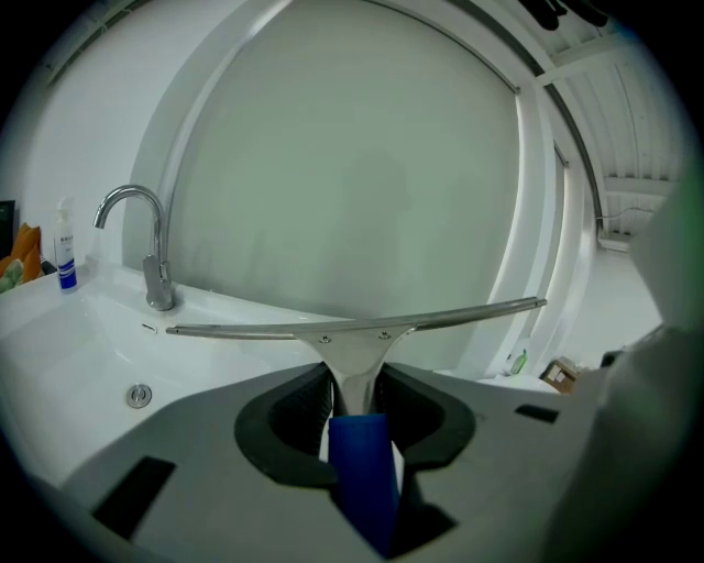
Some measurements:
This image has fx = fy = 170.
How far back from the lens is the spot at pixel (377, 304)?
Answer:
roughly 65.1 centimetres
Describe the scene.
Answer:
A gripper holds a squeegee upright in front of a large, pale panel with a smooth surface. To the left is a white sink with a faucet and a bottle on its edge. White walls and a ribbed ceiling surround the area.
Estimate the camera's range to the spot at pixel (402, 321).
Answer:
roughly 11.5 centimetres
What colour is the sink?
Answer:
The sink is white.
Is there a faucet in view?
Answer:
Yes, a curved metal faucet stands on the left.
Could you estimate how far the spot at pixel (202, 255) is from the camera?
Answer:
roughly 47.1 centimetres
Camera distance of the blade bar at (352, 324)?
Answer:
roughly 11.5 centimetres
